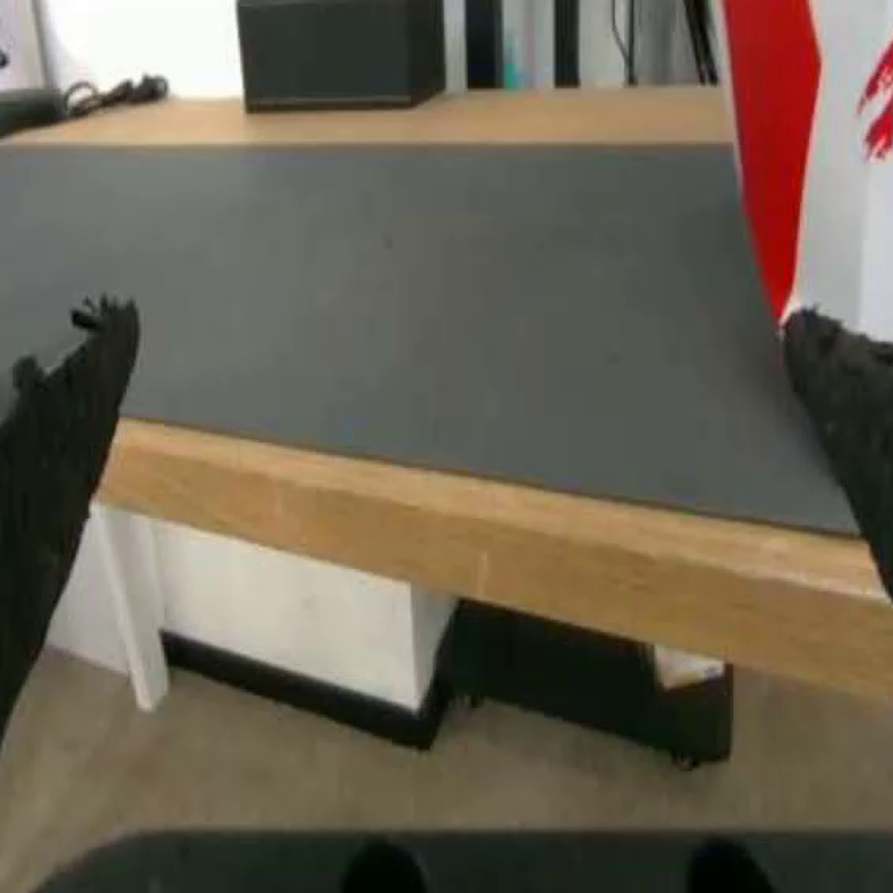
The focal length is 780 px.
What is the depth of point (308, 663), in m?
1.278
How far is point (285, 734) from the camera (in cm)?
126.7
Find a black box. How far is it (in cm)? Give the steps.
Pixel: (342, 48)
Edge pixels: (241, 57), (442, 40)
Size in pixels = √((442 - 241)² + (57 - 40)²) = 202 px
Actual size ≈ 22.4 cm
Depth = focal length · actual size / size in pixels = 780 · 22.4 / 202 = 86.5 cm
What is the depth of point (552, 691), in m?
1.214
